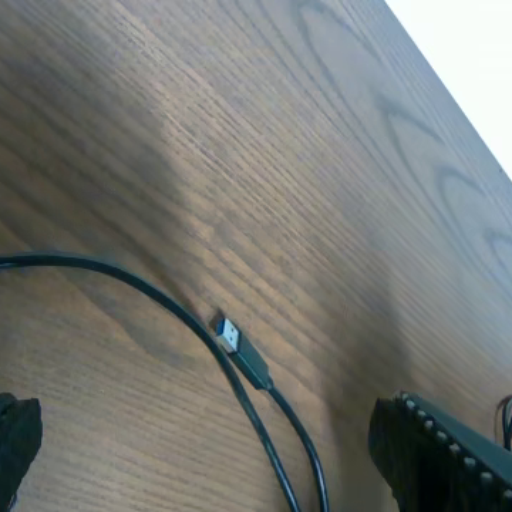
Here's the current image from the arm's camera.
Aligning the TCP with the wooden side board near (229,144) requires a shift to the right.
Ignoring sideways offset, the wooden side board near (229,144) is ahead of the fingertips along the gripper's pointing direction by 7.1 inches.
